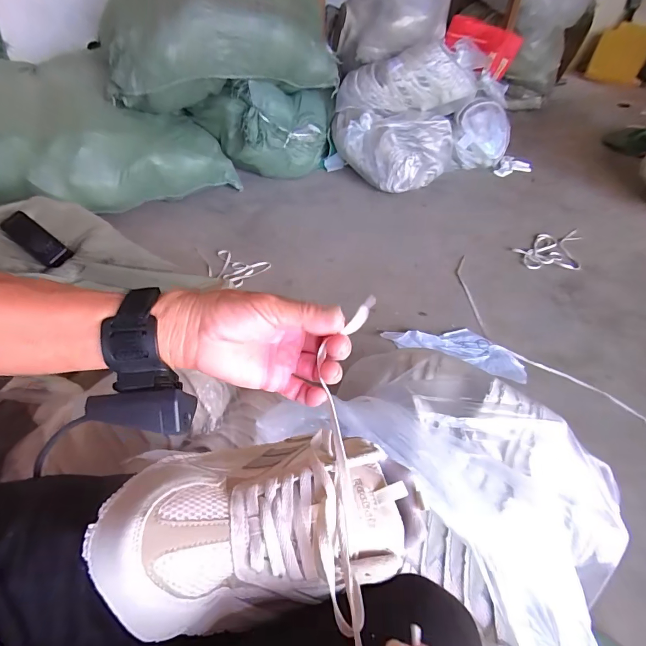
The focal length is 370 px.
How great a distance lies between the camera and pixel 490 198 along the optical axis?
1357 millimetres

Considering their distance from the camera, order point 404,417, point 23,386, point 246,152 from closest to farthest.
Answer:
point 404,417 → point 23,386 → point 246,152

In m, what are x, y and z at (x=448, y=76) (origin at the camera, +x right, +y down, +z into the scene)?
(0.433, -0.852, 1.292)

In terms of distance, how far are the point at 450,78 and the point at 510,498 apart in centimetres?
137.1

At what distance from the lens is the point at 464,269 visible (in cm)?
107.1

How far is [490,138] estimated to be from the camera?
144.2cm

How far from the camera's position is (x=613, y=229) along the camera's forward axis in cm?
120.3

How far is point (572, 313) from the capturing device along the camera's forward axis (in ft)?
3.178

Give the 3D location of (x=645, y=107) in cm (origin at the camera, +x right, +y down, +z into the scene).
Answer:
(166.6, -111.5, 193.8)

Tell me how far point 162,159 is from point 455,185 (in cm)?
104.0

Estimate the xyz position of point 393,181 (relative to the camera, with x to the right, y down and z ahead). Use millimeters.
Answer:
(245, -490, 1299)

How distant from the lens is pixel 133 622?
22.0cm

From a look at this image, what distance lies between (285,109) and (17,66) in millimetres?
1132

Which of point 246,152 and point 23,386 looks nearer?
point 23,386

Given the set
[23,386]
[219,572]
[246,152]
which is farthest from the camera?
[246,152]

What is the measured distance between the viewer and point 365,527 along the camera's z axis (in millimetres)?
259

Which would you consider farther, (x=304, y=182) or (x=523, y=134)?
(x=523, y=134)

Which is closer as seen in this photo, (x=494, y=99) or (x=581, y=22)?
(x=494, y=99)

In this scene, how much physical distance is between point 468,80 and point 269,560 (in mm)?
1547

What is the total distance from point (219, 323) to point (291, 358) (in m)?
0.070

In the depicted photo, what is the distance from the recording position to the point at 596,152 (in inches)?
63.34

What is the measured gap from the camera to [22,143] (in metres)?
1.067

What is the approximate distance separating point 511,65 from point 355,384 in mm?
1945
